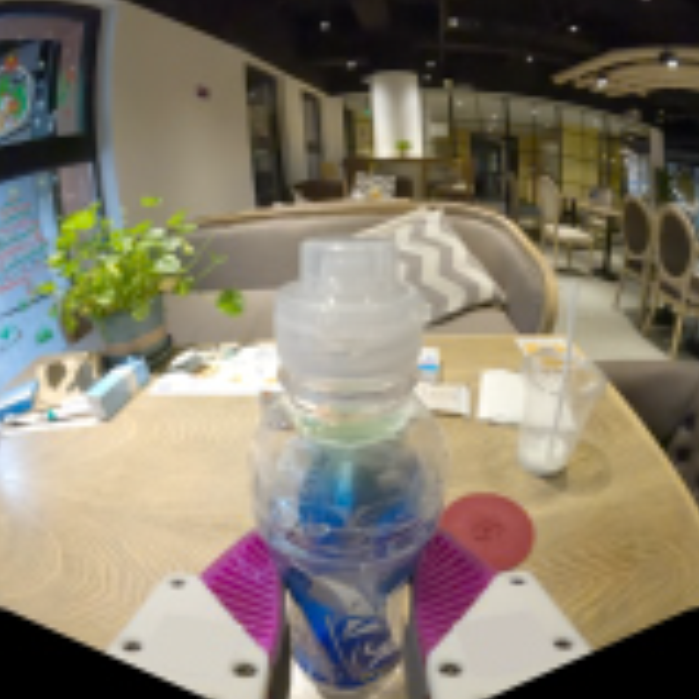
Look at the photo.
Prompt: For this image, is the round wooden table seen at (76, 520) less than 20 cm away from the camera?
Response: No

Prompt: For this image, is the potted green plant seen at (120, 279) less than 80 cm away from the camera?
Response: Yes

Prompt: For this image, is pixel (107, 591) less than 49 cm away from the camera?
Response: Yes

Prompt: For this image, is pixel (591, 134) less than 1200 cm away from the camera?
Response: Yes

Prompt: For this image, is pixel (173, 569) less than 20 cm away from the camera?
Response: No

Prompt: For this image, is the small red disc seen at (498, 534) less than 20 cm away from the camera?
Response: No

